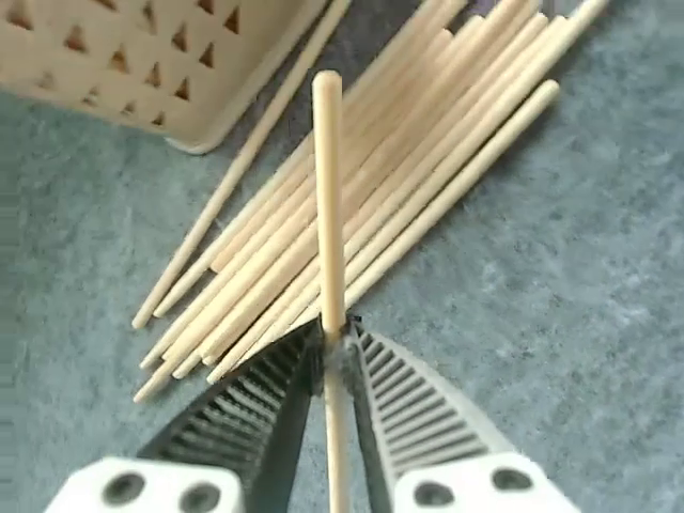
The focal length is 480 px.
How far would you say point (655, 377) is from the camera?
0.525 ft

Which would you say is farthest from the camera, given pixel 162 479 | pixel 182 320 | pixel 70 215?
pixel 70 215

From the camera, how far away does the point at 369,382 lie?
4.03 inches

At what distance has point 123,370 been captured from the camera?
234mm

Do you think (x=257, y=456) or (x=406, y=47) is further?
(x=406, y=47)

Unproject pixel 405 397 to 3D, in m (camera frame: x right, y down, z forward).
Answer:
(0.013, 0.028, 0.096)

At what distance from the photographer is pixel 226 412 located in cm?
9.3

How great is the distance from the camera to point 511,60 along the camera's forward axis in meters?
0.170

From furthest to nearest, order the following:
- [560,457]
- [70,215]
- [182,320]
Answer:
[70,215], [182,320], [560,457]

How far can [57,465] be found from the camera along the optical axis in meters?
0.249

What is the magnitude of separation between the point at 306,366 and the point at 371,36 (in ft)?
0.447

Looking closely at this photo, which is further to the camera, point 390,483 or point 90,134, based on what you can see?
point 90,134

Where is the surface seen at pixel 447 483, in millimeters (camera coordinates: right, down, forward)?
(16, 34, 73)

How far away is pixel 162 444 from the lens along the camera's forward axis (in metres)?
0.084

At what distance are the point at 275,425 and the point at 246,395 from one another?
1.1 centimetres

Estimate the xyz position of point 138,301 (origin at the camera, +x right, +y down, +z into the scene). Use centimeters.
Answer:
(-9.7, 2.2, 23.1)

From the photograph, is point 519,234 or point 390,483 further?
point 519,234

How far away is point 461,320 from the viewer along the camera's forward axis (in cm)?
18.1

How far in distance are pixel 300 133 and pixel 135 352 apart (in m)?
0.131

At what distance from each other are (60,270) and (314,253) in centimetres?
14.0

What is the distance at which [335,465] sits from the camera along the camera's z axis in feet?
0.462

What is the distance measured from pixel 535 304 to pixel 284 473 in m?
0.113

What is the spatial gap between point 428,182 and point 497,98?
0.037 m
